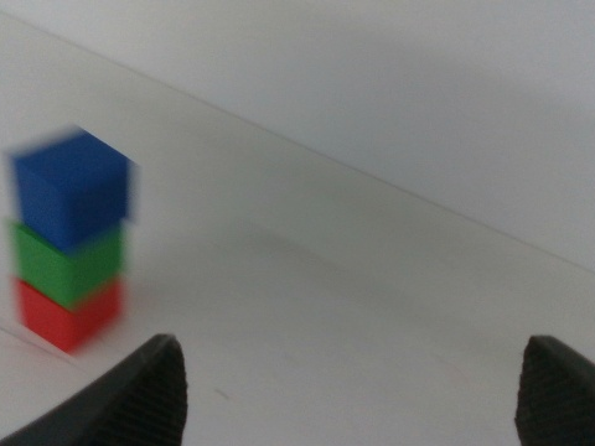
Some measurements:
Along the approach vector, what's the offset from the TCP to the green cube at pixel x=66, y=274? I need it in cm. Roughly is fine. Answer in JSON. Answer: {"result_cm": 23}
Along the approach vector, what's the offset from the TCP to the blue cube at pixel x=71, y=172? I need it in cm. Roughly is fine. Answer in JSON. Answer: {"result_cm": 23}
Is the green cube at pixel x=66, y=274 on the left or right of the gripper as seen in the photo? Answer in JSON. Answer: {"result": "left"}
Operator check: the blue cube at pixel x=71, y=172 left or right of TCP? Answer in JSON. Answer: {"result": "left"}
